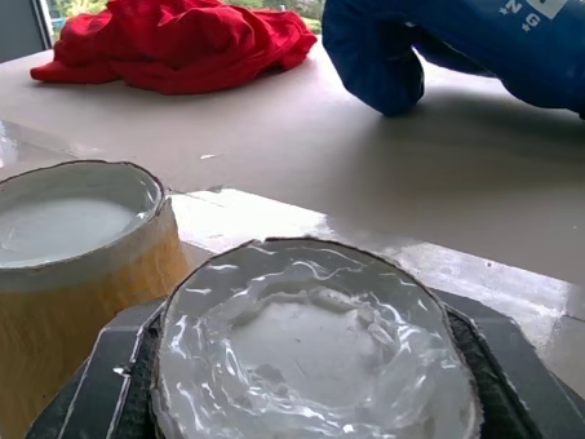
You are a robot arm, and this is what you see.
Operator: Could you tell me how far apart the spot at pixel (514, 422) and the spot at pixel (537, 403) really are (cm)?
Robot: 0.4 cm.
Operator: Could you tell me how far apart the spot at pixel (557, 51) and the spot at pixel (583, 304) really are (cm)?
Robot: 17.2 cm.
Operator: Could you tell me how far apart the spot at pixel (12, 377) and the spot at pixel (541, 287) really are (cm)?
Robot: 17.9 cm.
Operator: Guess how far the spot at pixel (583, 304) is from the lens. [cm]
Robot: 18.8 cm.
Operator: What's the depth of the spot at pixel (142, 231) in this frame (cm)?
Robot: 9.8 cm.
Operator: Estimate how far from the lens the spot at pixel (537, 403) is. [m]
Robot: 0.063 m.
